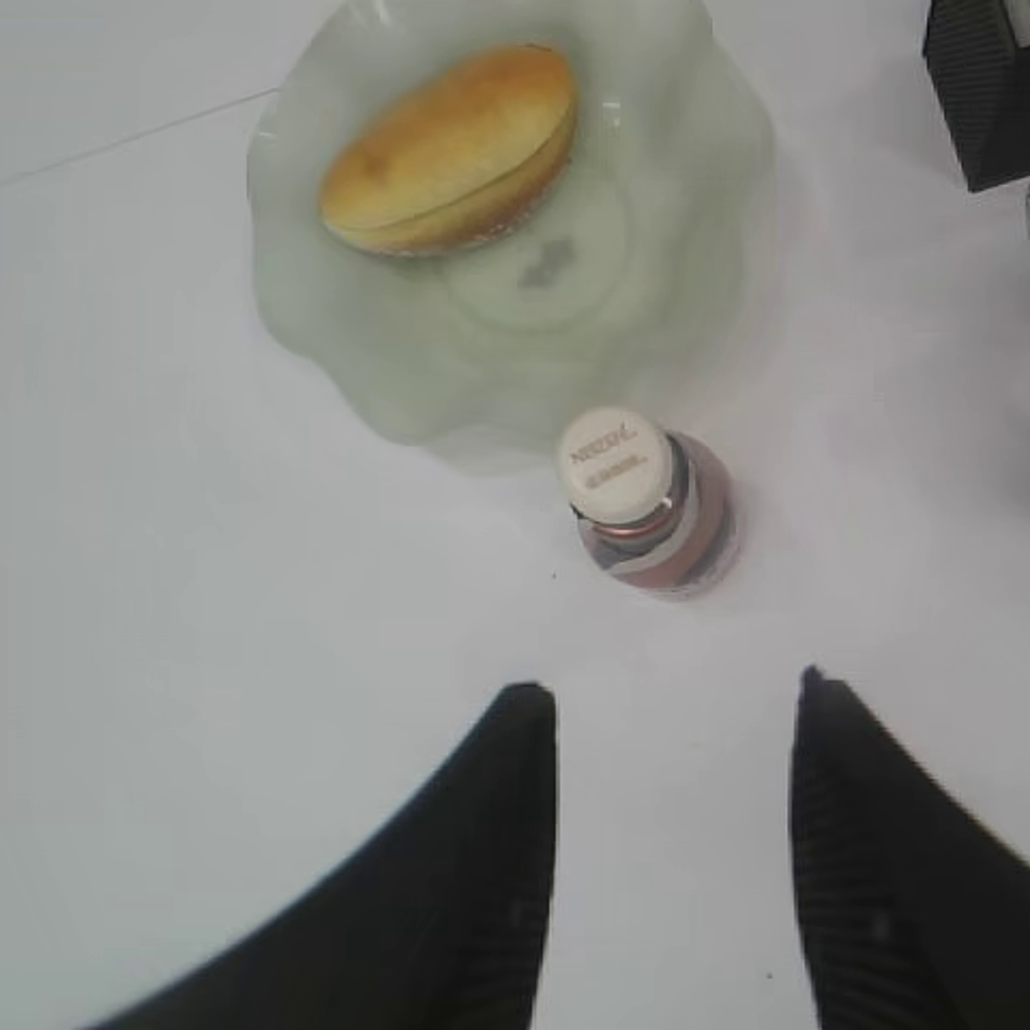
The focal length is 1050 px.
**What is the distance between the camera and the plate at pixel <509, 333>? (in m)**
0.474 m.

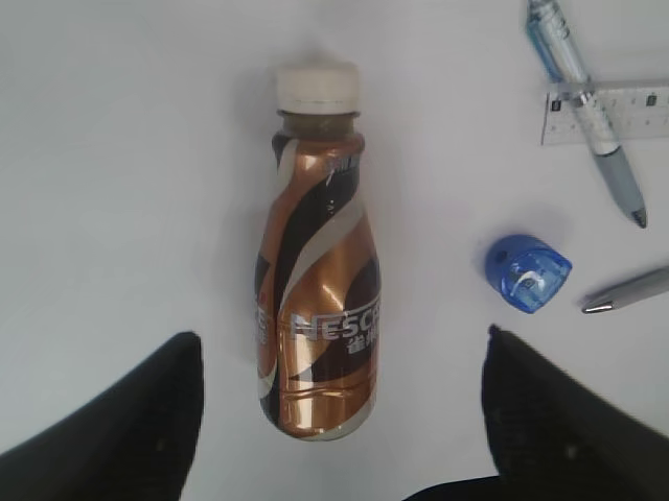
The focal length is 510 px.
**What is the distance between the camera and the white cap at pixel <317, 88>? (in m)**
0.185 m.

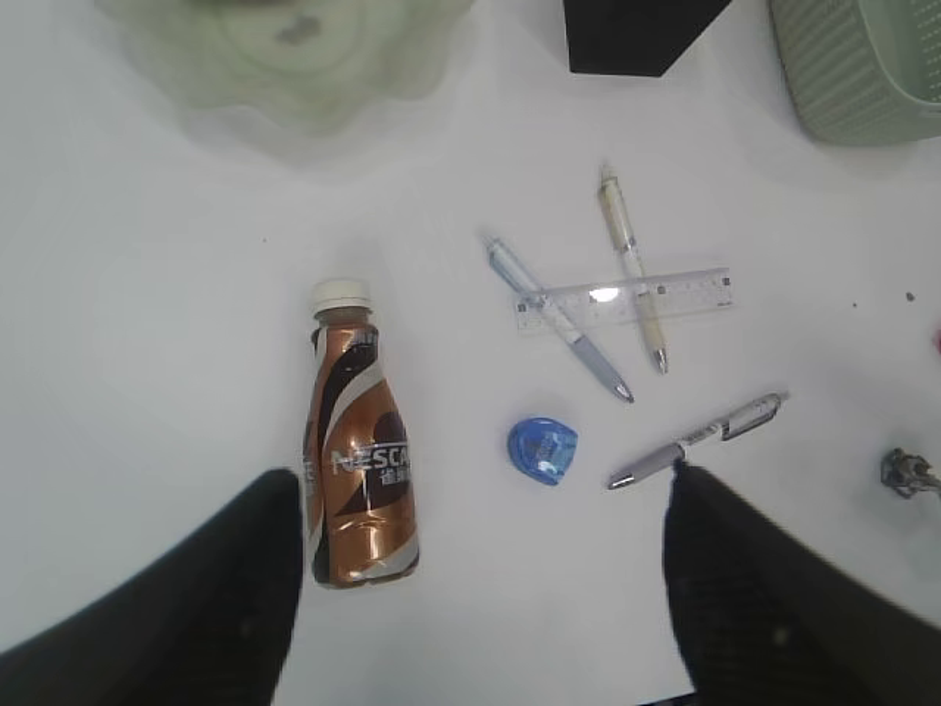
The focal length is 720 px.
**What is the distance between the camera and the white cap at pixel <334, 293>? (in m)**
0.401 m.

